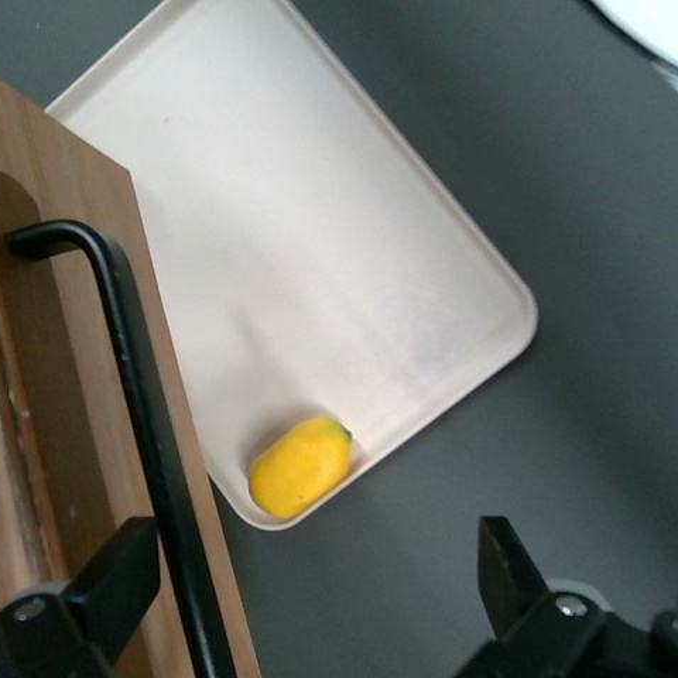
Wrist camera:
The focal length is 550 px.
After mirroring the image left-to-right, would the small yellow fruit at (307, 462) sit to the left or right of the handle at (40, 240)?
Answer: left
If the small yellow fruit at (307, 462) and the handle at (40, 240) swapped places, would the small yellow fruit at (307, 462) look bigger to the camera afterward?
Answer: yes
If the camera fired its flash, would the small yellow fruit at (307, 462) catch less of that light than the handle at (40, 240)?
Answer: yes
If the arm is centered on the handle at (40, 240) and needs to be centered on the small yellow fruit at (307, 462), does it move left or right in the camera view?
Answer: right
